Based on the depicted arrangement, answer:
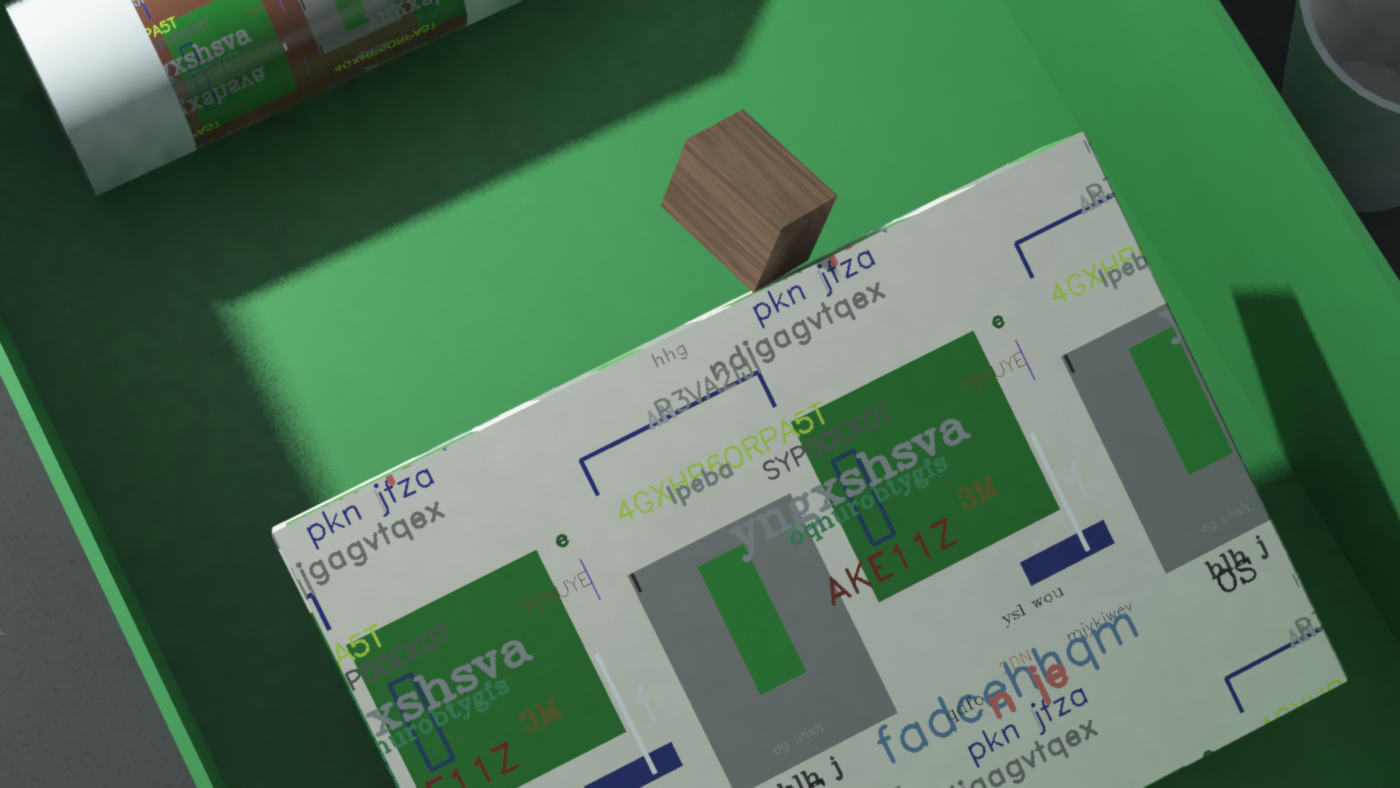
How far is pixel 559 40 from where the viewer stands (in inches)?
45.88

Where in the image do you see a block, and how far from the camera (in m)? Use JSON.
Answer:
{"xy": [748, 200], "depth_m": 0.983}

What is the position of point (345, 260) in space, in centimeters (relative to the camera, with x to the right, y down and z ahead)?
(-13.1, -4.9, 113.3)

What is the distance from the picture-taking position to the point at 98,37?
107.9cm

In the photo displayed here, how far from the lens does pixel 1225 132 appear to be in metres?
1.024

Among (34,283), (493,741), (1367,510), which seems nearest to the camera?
(493,741)

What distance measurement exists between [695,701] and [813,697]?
0.038 m

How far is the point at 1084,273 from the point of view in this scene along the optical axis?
997mm

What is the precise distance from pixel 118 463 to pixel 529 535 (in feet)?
0.678

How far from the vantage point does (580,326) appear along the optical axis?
3.695 ft

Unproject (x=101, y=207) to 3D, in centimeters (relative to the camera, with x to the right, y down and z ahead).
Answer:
(-22.3, -6.9, 113.9)

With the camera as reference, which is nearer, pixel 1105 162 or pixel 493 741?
pixel 493 741

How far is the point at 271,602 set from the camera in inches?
42.87

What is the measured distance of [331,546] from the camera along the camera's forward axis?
963 millimetres

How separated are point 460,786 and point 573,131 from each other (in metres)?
0.291

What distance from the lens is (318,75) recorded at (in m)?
1.112

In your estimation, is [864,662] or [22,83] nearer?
[864,662]

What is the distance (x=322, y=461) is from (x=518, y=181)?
130 millimetres
